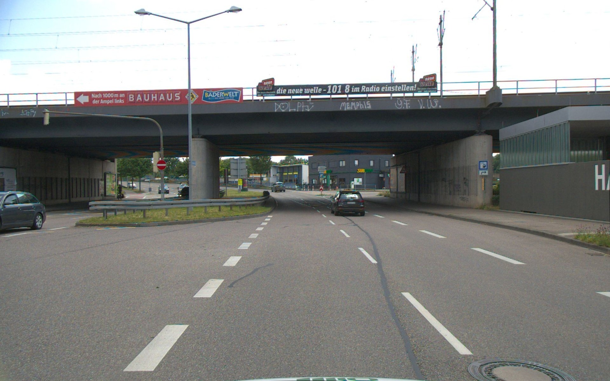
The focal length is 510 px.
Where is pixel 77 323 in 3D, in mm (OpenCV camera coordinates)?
(-2675, 1492, 5893)

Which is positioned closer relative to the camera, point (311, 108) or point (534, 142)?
point (534, 142)

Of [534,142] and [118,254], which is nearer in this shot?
[118,254]

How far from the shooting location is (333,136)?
38.5 metres

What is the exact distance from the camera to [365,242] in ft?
50.1

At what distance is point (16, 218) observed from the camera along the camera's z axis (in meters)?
18.0

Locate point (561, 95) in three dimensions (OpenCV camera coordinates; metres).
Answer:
(16.27, -5.65, 33.11)

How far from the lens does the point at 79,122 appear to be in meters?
37.9

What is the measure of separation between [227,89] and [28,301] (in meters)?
29.1

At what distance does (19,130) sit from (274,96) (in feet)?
65.8

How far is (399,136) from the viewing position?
39.7 meters

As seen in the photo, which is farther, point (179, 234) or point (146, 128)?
point (146, 128)

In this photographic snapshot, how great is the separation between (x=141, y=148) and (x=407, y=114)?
82.4 ft

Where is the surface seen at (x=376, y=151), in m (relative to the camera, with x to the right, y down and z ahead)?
(7.14, -3.70, 55.56)

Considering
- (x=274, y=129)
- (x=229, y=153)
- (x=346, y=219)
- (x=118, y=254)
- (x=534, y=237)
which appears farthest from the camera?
(x=229, y=153)

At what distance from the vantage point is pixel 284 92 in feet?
113

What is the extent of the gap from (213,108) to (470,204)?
18750mm

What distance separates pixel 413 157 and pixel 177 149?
23.2 metres

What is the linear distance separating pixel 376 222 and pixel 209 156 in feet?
58.2

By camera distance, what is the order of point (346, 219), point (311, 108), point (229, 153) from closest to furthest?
1. point (346, 219)
2. point (311, 108)
3. point (229, 153)

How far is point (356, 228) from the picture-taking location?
21121 mm

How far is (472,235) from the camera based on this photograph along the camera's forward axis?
1784 centimetres

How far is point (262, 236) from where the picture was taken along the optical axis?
1733 centimetres
